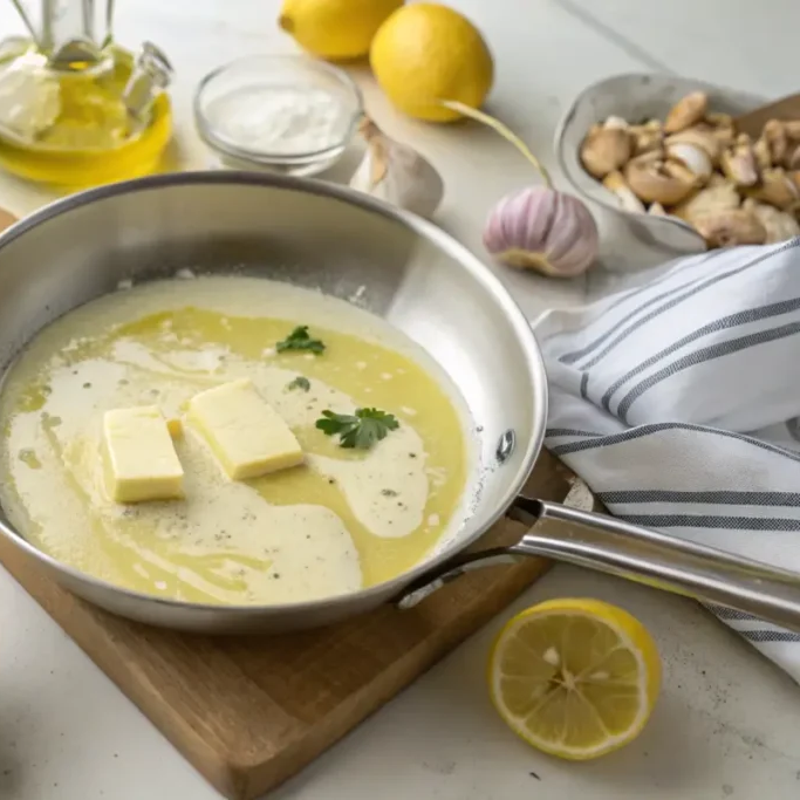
Question: Tell me if the halved lemon @ column 575, row 677 would slide into a 3 cm opening without touching the sides.
A: Yes
B: No
Answer: B

Question: longest dimension the small glass bowl @ column 282, row 82
A: 13.4 cm
B: 8.0 cm
Answer: B

Question: For this image, determine the depth of the small glass bowl @ column 282, row 82.
A: 55.3 cm
B: 90.1 cm
Answer: B

